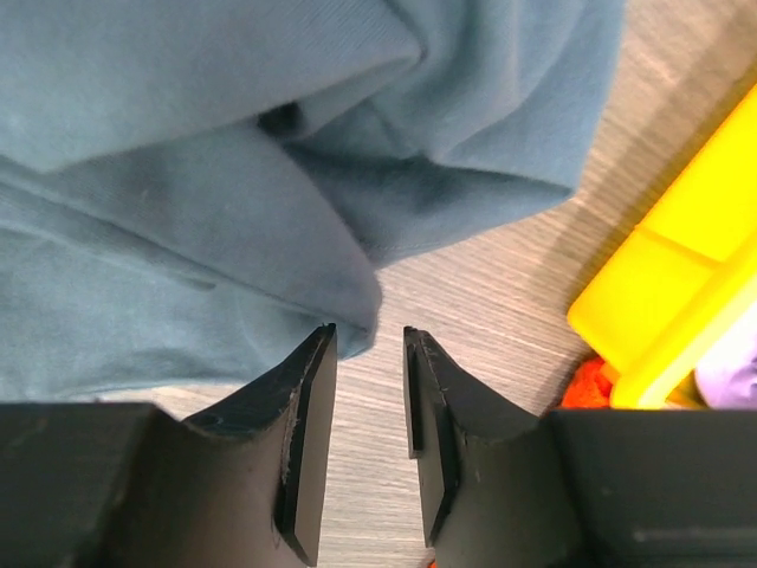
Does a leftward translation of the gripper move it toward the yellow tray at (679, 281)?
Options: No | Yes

No

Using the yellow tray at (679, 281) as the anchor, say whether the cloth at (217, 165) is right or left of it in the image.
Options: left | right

left

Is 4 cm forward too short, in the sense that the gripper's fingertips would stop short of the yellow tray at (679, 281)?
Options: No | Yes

No

